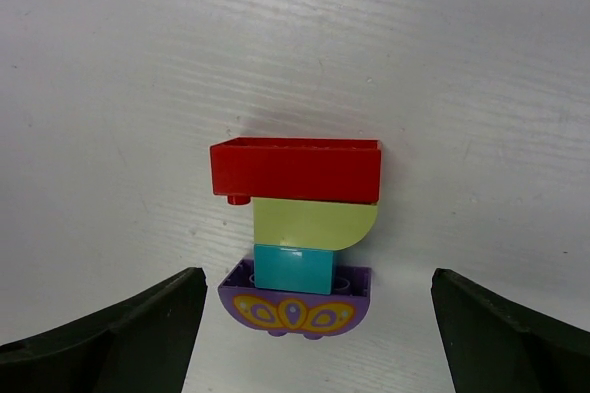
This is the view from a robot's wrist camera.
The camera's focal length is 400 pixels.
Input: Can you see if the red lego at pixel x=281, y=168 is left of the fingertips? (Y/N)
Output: Y
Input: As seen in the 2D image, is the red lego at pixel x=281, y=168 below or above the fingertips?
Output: above
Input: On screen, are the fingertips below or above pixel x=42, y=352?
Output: above
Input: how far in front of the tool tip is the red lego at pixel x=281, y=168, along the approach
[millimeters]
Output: 27 mm
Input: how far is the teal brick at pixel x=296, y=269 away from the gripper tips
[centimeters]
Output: 1.1 cm
